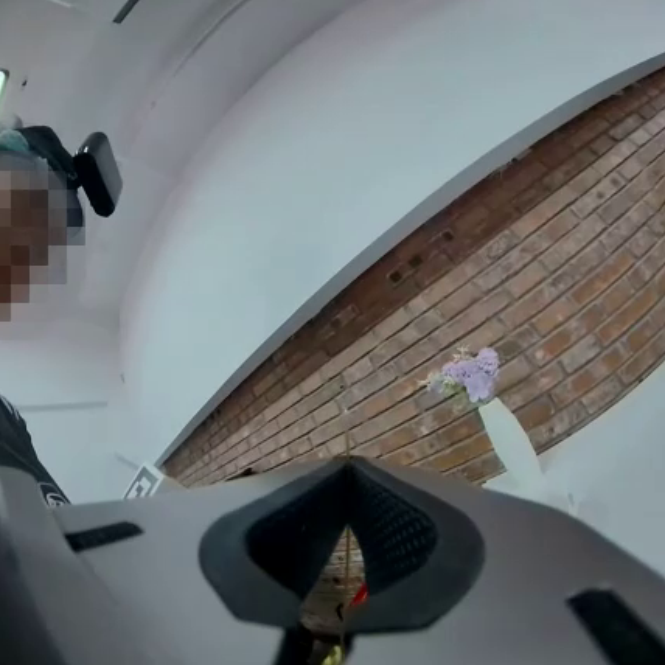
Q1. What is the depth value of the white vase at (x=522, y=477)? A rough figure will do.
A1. 16 inches

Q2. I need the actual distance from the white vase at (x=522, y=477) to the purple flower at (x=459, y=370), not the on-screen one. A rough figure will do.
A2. 11 inches

